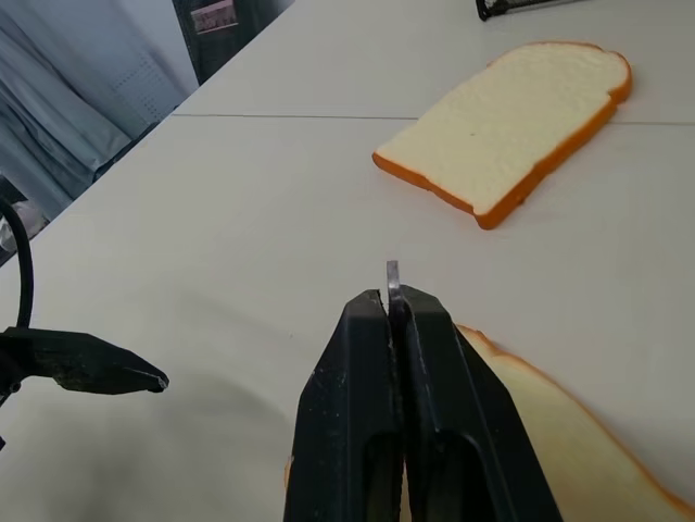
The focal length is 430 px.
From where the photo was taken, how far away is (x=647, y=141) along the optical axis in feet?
0.69

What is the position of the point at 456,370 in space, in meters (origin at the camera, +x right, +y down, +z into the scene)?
(0.018, 0.017, 0.068)

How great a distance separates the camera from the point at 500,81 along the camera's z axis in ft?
0.90

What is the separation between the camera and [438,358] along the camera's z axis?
6.9cm

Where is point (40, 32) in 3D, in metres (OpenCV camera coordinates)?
(-0.756, -0.572, 1.063)

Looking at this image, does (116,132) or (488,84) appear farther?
(116,132)

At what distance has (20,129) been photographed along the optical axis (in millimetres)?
1081

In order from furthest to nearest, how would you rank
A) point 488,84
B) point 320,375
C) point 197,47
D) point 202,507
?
point 197,47 → point 488,84 → point 202,507 → point 320,375

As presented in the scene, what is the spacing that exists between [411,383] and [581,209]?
17.2 cm

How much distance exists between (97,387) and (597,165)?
250 millimetres

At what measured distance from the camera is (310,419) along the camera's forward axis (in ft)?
0.21

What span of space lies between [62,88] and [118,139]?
0.17m

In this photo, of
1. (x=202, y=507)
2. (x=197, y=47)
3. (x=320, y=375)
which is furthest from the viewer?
(x=197, y=47)

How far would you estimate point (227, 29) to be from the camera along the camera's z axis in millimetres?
930

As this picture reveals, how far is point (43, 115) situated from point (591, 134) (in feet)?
4.20

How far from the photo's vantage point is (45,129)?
110.5 cm

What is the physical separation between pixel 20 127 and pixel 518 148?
4.204ft

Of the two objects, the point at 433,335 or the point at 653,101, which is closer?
the point at 433,335

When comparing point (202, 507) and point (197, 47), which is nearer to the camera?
point (202, 507)

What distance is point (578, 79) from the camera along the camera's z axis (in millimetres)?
242

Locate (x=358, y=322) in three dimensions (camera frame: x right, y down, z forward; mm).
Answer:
(3, 11, 78)

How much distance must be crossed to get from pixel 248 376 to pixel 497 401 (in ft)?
0.59

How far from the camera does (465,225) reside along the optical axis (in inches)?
8.96
